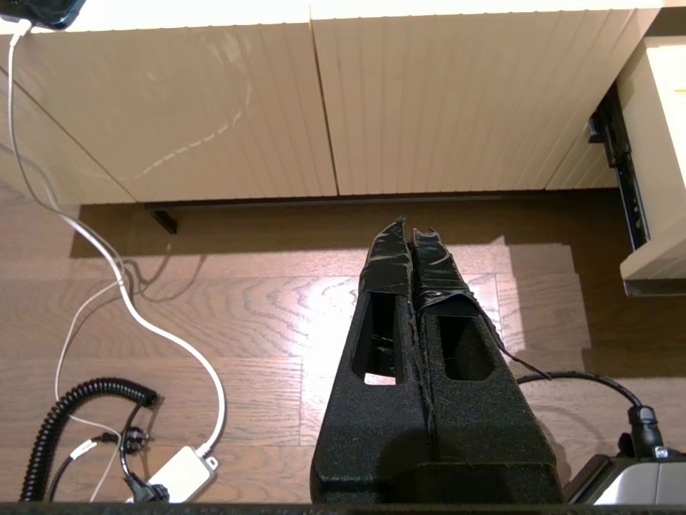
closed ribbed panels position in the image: (225, 107)
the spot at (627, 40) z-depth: 42.6 cm
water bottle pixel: not in the image
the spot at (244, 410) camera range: 74.6 cm
